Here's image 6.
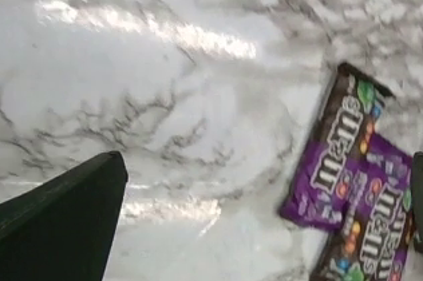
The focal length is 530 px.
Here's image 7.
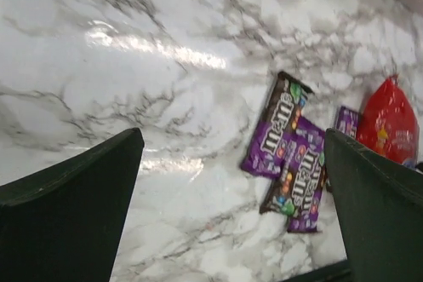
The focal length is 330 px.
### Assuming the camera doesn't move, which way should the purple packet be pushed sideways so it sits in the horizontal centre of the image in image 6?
left

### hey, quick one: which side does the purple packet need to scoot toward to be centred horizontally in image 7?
left

